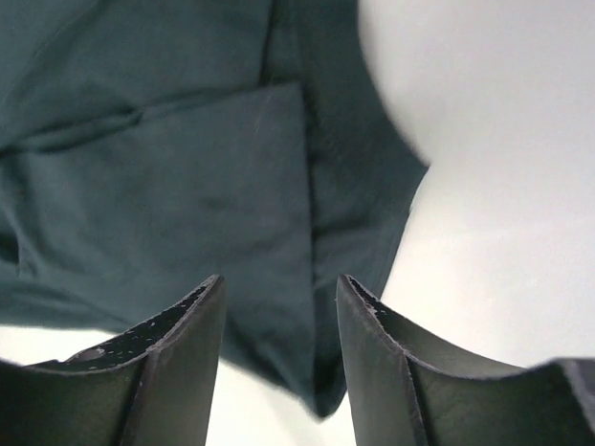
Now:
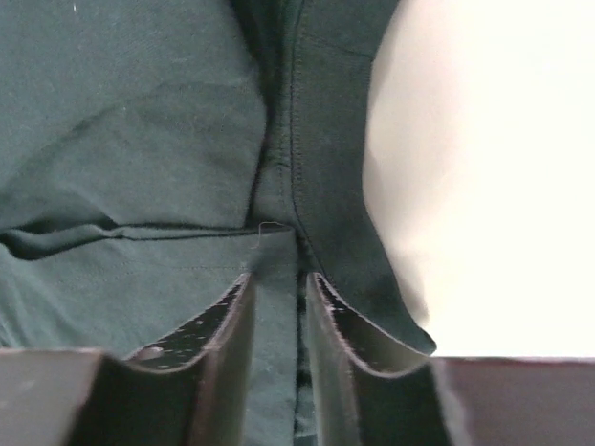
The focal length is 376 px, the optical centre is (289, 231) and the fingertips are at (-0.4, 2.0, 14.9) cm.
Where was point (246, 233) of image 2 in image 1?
[262, 89]
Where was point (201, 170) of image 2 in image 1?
[217, 34]
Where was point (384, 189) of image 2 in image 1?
[378, 32]
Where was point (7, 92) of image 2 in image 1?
out of view
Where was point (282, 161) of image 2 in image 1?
[290, 19]
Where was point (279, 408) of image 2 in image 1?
[296, 263]
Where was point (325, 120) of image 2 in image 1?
out of view
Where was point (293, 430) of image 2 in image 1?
[311, 281]
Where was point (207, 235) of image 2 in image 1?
[223, 98]
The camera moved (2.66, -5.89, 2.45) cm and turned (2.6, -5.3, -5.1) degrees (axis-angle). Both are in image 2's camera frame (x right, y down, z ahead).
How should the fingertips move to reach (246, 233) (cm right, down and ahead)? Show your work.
Match in image 1: (262, 89)
Lens distortion: small
With the camera's turn undone = (262, 89) rotated by (-2.6, 5.3, 5.1) degrees = (309, 108)
Disparity in y = 108 - 233 = -125 px
Pixels from centre = 108 - 231 = -123 px
Depth = (focal length * move down - pixels from centre * move ahead) / disparity = (376 * (-5.89) - (-123) * 2.45) / (-125) = (-2214.64 - (-301.35)) / (-125) = -1913.29 / (-125) = 15.3 cm
Right of the camera = (x - centre x) * depth / focal length = (246 - 289) * 15.3 / 376 = -1.7 cm
Down from the camera = (y - centre y) * depth / focal length = (233 - 231) * 15.3 / 376 = 0.1 cm
Offset = (right, down, depth) - fingertips = (-1.7, 0.1, 15.3) - (-0.4, 2.0, 14.9) = (-1.3, -1.9, 0.4) cm
Between the fingers? no
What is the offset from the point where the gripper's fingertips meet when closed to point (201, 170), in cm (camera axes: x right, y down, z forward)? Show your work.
Match in image 1: (217, 34)
Lens distortion: small
With the camera's turn undone = (217, 34) rotated by (-2.6, 5.3, 5.1) degrees = (270, 53)
Disparity in y = 53 - 170 = -117 px
Pixels from centre = 53 - 231 = -178 px
Depth = (focal length * move down - pixels from centre * move ahead) / disparity = (376 * (-5.89) - (-178) * 2.45) / (-117) = (-2214.64 - (-436.1)) / (-117) = -1778.54 / (-117) = 15.2 cm
Right of the camera = (x - centre x) * depth / focal length = (201 - 289) * 15.2 / 376 = -3.6 cm
Down from the camera = (y - centre y) * depth / focal length = (170 - 231) * 15.2 / 376 = -2.5 cm
Offset = (right, down, depth) - fingertips = (-3.6, -2.5, 15.2) - (-0.4, 2.0, 14.9) = (-3.2, -4.5, 0.3) cm
Between the fingers? no
